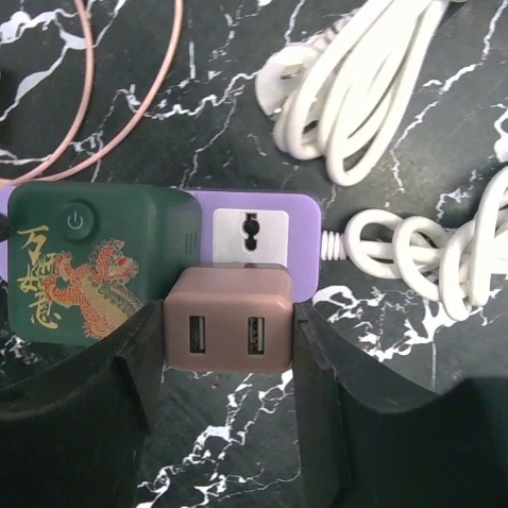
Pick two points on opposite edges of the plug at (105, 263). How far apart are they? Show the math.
True span ≈ 6.8 cm
Endpoints: (7, 263), (198, 263)
Apparent span = 198 − 7 = 191 px
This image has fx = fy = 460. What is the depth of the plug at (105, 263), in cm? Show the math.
Distance from the camera = focal length × true span ÷ apparent span = 460 × 6.8 ÷ 191 = 16.4 cm
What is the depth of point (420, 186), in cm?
22.0
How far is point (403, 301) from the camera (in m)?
0.23
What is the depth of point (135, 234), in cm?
15.0
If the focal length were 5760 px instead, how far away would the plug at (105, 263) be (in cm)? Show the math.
Distance from the camera = focal length × true span ÷ apparent span = 5760 × 6.8 ÷ 191 = 205.1 cm
